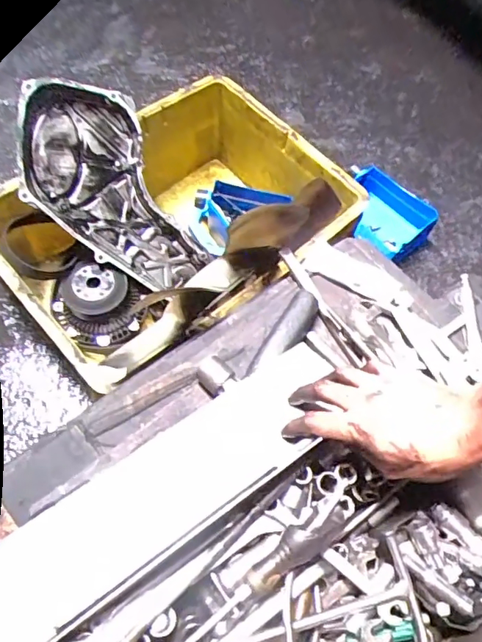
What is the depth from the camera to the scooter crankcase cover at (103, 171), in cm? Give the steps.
Opposite edges: (48, 78), (154, 291)
True span parallel to the image plane: about 39.9 cm
Span in the image = sqrt((154 - 48)^2 + (291 - 78)^2) = 238 px
Focal length: about 510 px
Depth = focal length * true span / span in the image = 510 * 39.9 / 238 = 85.5 cm
